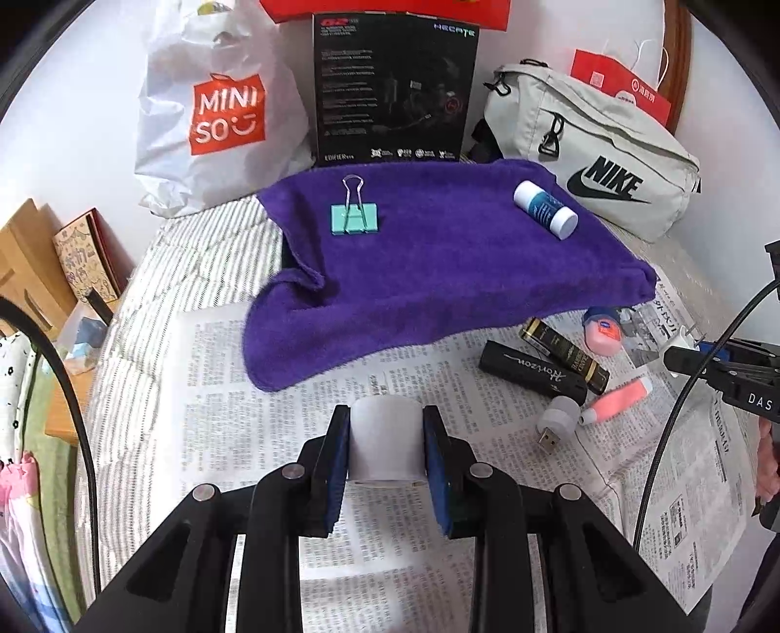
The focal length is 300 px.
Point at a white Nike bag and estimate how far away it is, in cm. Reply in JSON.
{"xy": [613, 157], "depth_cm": 26.5}
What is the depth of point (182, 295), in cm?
22.4
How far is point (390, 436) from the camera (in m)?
0.098
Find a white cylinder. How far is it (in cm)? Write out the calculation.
Pixel: (385, 425)
Edge pixels: (349, 440), (423, 440)
Span in the image = 423 - 349 = 74 px
Actual span: about 2.6 cm
Depth = focal length * actual span / span in the image = 300 * 2.6 / 74 = 10.5 cm
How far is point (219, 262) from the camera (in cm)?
25.0
